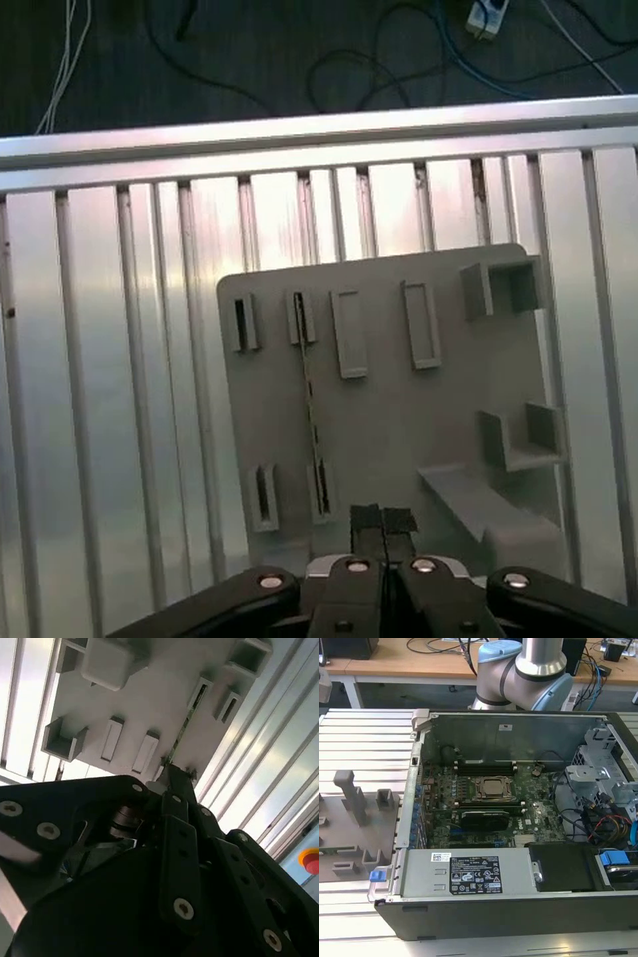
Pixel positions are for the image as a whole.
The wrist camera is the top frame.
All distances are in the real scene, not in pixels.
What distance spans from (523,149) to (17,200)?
34.1 cm

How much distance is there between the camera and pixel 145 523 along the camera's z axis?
1.127 ft

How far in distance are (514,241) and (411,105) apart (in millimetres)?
952

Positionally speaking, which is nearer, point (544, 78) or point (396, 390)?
point (396, 390)

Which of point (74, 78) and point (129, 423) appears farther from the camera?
point (74, 78)

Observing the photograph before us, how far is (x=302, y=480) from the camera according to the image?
1.111 ft

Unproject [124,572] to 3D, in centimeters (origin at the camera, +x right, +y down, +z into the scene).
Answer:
(-12.6, 16.4, 34.2)

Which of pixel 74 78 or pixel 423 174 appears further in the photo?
pixel 74 78

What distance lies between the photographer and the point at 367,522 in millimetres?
152

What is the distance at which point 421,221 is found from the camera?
361mm

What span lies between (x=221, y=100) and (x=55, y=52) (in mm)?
382

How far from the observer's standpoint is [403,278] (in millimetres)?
345

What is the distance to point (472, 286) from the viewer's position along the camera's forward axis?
0.33 metres

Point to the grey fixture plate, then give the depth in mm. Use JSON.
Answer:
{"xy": [385, 411], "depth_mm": 341}

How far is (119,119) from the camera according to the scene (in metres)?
1.18

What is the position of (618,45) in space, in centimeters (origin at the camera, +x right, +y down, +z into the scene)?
(72.1, -65.8, 122.9)

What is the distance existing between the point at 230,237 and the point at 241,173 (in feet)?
0.14

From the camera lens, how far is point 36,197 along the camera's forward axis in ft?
1.16
